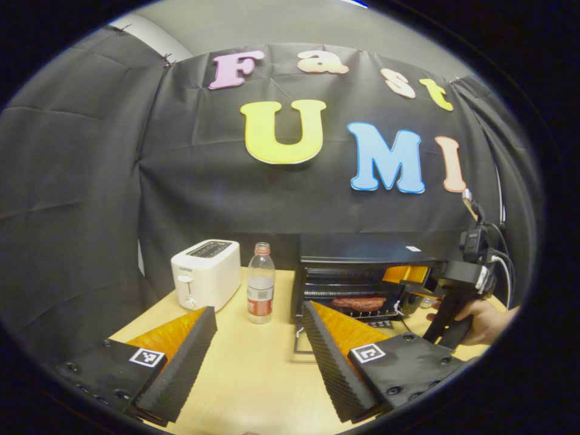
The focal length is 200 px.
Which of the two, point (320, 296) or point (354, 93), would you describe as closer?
point (320, 296)

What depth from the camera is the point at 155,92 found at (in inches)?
24.87

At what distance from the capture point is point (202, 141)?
71.4 centimetres

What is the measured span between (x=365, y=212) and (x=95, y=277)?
3.669 ft

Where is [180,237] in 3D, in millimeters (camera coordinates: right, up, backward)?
(-485, -100, -758)

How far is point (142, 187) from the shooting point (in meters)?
0.671

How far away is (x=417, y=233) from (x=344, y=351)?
0.874 m

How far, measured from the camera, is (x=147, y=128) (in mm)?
656

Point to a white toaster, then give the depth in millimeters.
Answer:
(204, 281), 405 millimeters

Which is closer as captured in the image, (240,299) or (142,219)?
(240,299)

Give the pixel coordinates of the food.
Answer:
(358, 302)

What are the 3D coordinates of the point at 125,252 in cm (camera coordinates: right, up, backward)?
(-67.0, -16.9, -57.1)

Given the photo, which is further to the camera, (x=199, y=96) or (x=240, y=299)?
(x=199, y=96)

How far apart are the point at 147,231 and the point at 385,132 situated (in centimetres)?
121.0

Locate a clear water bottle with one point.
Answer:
(260, 284)

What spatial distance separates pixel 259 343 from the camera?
349mm

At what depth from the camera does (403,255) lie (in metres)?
0.420

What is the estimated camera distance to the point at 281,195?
741mm

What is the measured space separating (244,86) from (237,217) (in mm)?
713

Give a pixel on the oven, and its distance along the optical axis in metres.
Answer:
(358, 251), 0.463 metres

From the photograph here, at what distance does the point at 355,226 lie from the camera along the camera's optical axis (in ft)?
2.479
